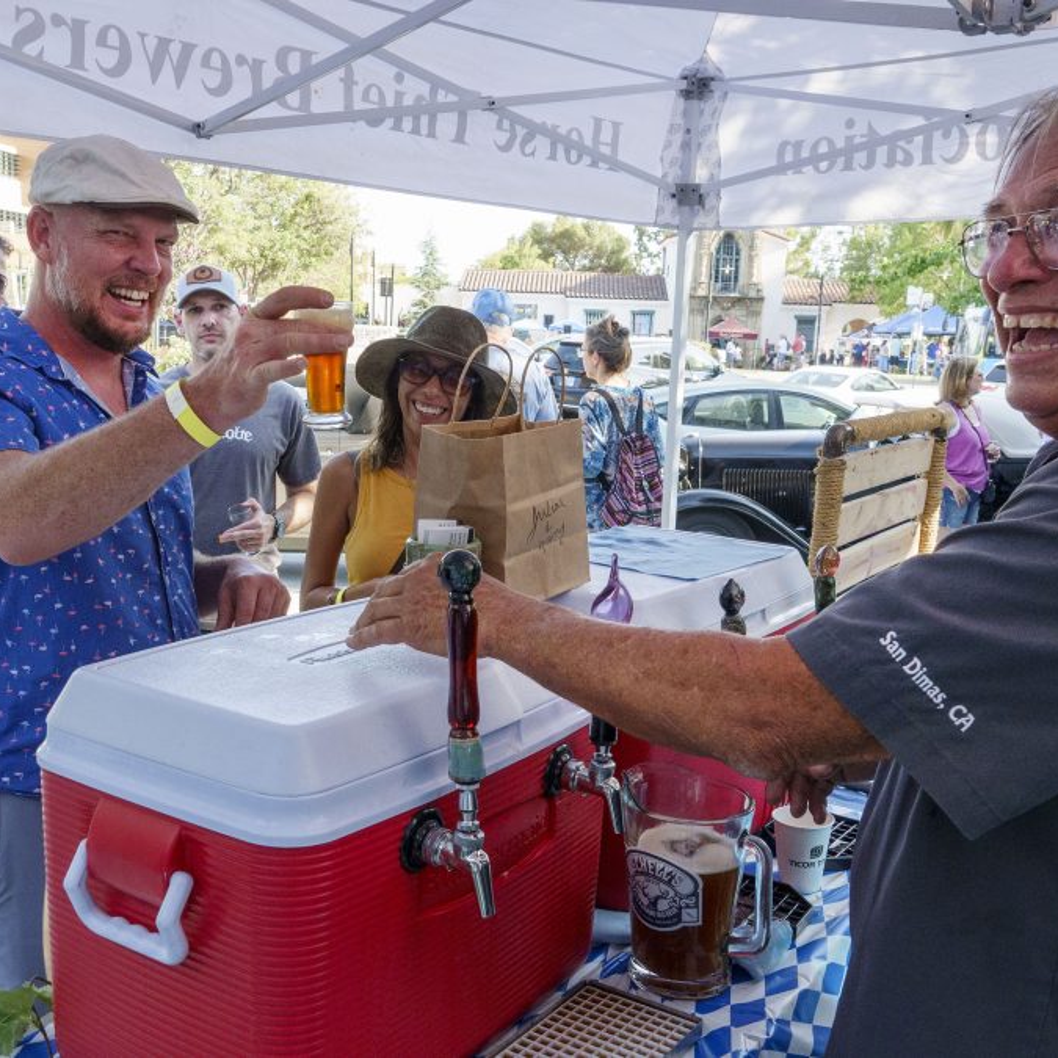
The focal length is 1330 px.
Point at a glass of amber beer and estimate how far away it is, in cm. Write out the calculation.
Location: (688, 880)
Edge pixels: (682, 767), (698, 997)
Span in pixels = √((698 − 682)² + (997 − 767)²) = 231 px
True span ≈ 22.3 cm
Depth = focal length × true span / span in pixels = 1330 × 22.3 / 231 = 128.4 cm
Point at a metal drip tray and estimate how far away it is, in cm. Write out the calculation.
Location: (604, 1029)
Edge pixels: (497, 1052), (699, 1021)
Span in pixels = √((699 − 497)² + (1052 − 1021)²) = 204 px
True span ≈ 18.8 cm
Depth = focal length × true span / span in pixels = 1330 × 18.8 / 204 = 122.6 cm
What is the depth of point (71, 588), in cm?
150.1
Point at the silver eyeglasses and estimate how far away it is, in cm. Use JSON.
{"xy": [1043, 237], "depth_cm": 110.2}
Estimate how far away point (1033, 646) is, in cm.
92.8
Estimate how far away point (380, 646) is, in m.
1.237
